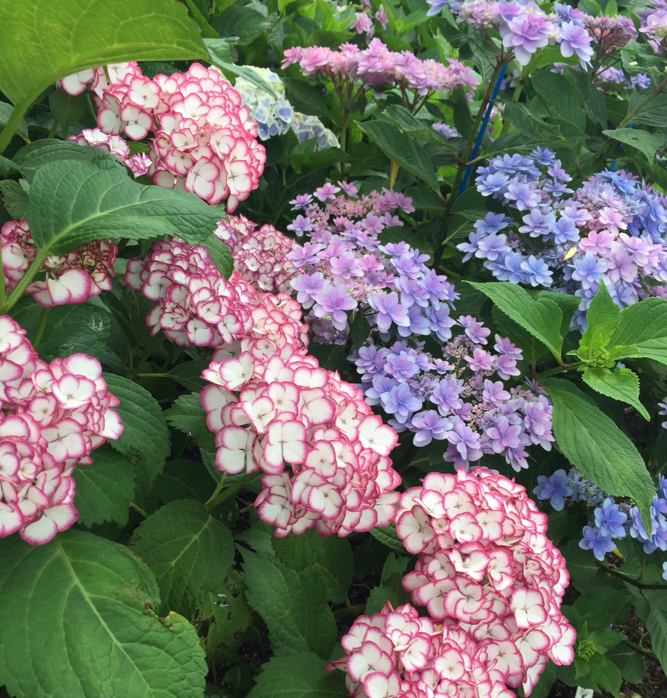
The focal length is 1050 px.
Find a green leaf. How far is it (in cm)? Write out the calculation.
Pixel: (109, 208)
Edge pixels: (28, 202), (217, 216)
Size in pixels = sqrt((217 - 28)**2 + (216 - 202)**2) = 190 px
Actual size ~ 12.7 cm
Distance = focal length * actual size / size in pixels = 1050 * 12.7 / 190 = 70.2 cm
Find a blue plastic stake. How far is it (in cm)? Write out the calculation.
Pixel: (482, 129)
Edge pixels: (458, 195), (505, 65)
Size in pixels = sqrt((505 - 458)**2 + (195 - 65)**2) = 138 px
Actual size ~ 14.5 cm
Distance = focal length * actual size / size in pixels = 1050 * 14.5 / 138 = 110.3 cm
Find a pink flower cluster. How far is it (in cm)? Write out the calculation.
Pixel: (488, 570)
Edge pixels: (429, 474), (542, 669)
Size in pixels = sqrt((542 - 429)**2 + (669 - 474)**2) = 225 px
Actual size ~ 15.2 cm
Distance = focal length * actual size / size in pixels = 1050 * 15.2 / 225 = 70.9 cm
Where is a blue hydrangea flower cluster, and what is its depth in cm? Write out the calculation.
Pixel: (457, 395)
Edge pixels: (351, 356), (552, 435)
Size in pixels = sqrt((552 - 351)**2 + (435 - 356)**2) = 216 px
Actual size ~ 18.1 cm
Distance = focal length * actual size / size in pixels = 1050 * 18.1 / 216 = 88.0 cm
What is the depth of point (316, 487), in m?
0.671
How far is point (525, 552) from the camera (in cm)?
71.4
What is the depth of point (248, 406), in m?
0.677
